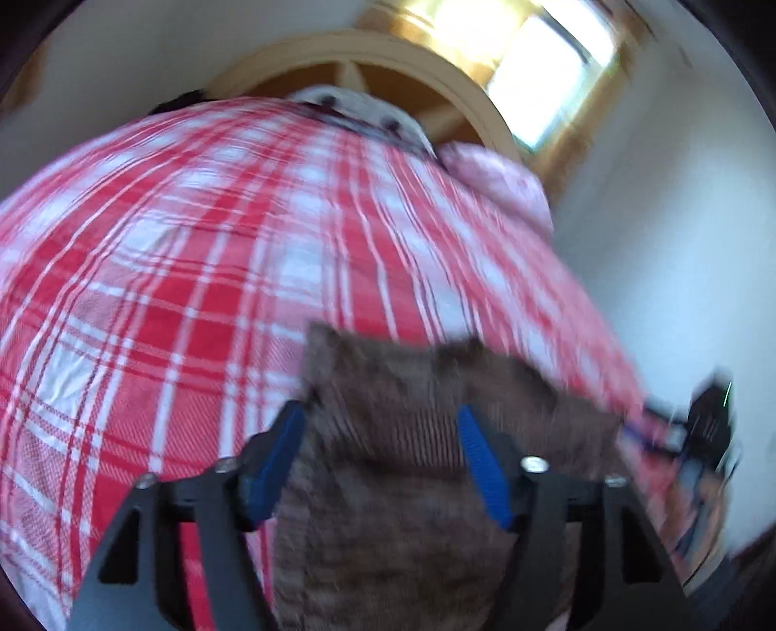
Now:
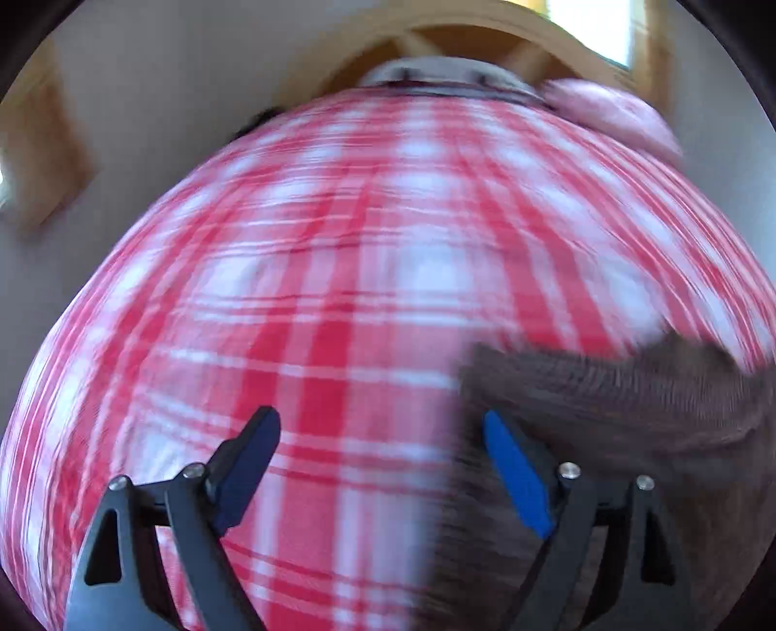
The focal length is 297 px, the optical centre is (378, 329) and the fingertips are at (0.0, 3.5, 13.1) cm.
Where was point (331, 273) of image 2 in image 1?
[226, 252]
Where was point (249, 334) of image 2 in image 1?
[156, 282]
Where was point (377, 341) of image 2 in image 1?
[256, 304]
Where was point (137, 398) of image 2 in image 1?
[50, 318]
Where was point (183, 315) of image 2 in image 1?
[102, 257]
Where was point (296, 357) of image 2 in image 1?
[193, 303]
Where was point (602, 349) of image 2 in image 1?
[416, 339]
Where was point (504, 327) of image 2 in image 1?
[343, 313]
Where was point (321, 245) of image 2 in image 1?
[221, 230]
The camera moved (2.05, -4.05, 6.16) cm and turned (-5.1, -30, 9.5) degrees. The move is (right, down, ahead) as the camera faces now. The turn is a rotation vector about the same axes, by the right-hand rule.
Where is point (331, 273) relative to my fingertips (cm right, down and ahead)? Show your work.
Same point in image 1: (226, 252)
Lens distortion: too large to triangulate
Depth by eye ~ 21.3 cm
Right of the camera ~ -3.5 cm
Down from the camera ~ -4.1 cm
From the fingertips = (right, down, depth) - fingertips = (-3.5, -4.1, 21.3) - (0.0, 3.5, 13.1) = (-3.5, -7.6, 8.2) cm
Is that point where the fingertips would close? no
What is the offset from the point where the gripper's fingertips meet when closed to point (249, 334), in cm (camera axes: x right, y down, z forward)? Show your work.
Same point in image 1: (156, 282)
Lens distortion: too large to triangulate
Depth by eye ~ 18.7 cm
Right of the camera ~ -8.8 cm
Down from the camera ~ 0.3 cm
From the fingertips = (right, down, depth) - fingertips = (-8.8, 0.3, 18.7) - (0.0, 3.5, 13.1) = (-8.8, -3.2, 5.6) cm
Is that point where the fingertips would close? no
